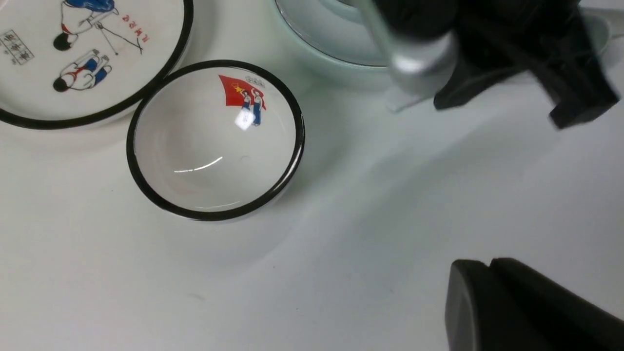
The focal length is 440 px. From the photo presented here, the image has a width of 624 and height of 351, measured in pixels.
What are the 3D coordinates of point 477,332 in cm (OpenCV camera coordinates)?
(3.3, 3.0, 8.8)

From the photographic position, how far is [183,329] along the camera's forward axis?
0.297 metres

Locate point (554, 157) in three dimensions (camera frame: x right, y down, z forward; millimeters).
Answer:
(184, -18, 338)

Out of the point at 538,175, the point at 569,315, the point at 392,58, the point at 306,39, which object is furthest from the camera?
the point at 306,39

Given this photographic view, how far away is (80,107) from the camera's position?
346mm

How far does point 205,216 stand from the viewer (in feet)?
0.882

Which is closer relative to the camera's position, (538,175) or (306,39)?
(538,175)

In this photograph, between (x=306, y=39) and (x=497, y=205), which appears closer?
(x=497, y=205)

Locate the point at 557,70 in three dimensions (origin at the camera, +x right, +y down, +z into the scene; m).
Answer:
(0.102, -0.046, 0.185)

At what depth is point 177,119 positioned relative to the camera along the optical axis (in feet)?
1.032

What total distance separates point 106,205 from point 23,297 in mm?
81

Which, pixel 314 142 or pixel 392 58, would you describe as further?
pixel 314 142

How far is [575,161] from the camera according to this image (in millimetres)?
337

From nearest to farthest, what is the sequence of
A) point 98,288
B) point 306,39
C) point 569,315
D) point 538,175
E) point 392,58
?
point 569,315 < point 392,58 < point 98,288 < point 538,175 < point 306,39

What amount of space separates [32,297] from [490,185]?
33.7 centimetres

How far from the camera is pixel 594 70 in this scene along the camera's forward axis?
18.2 cm

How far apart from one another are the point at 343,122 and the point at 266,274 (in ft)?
0.434

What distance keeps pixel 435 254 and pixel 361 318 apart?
0.069m

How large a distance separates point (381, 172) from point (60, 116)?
0.251 meters

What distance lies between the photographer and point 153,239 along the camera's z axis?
1.044 feet

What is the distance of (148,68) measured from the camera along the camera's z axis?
0.358m

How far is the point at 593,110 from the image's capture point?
185 mm

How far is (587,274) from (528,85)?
0.153 m
